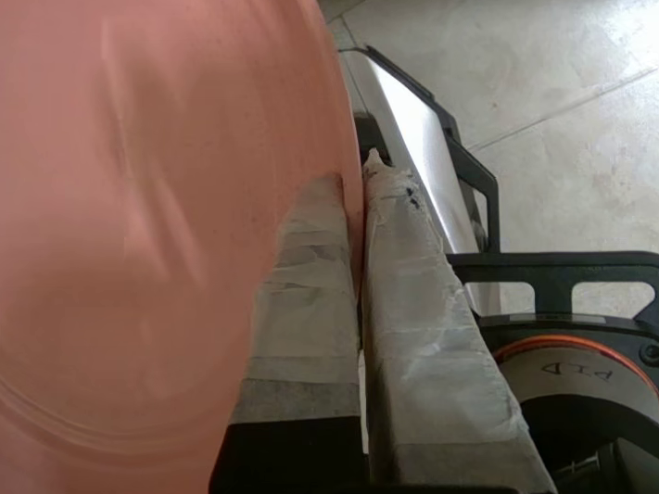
Q1. distance from camera to the pink plate at (23, 188)? Round it.
A1. 19 cm.

Q2. How distant is the spot at (573, 25) from the pink plate at (23, 188)? Round it.
A2. 98 cm.

Q3. I'd like to know which is nearer the camera: the spot at (490, 133) or the spot at (147, 364).
A3. The spot at (147, 364).

Q4. the depth at the spot at (190, 120)? Round it.
A4. 17 cm.

Q5. What is the range offset of the spot at (357, 20) behind the spot at (90, 131)? Round it.
A5. 88 cm.

